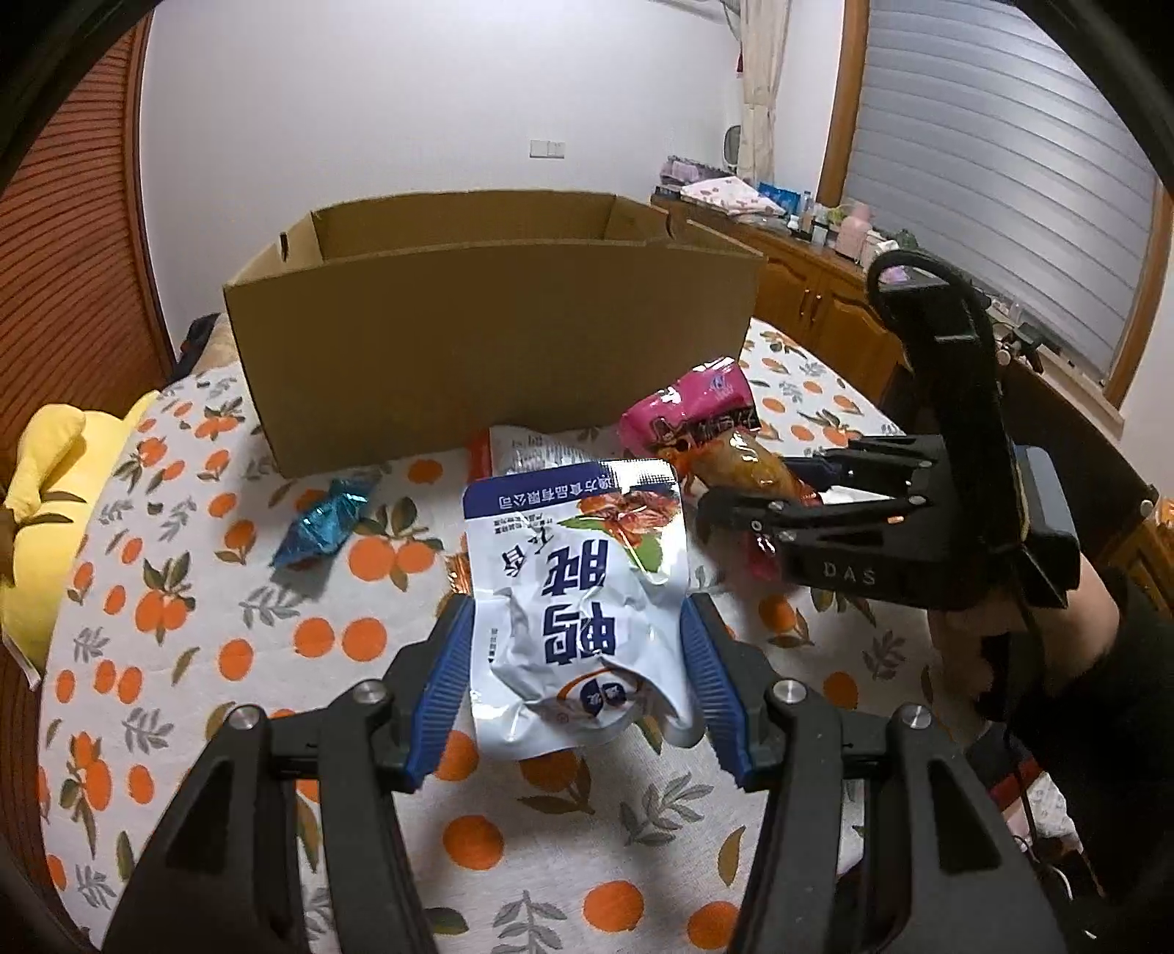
Input: Find the pink packet in the camera frame (x right, y down, z forward) and report its coordinates in m.
Output: 0.066, -0.046, 0.226
Input: Using the camera axes x right, y down, z forward, what are the x, y, z coordinates of the white snack pouch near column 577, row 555 in m?
Output: -0.002, 0.018, 0.120
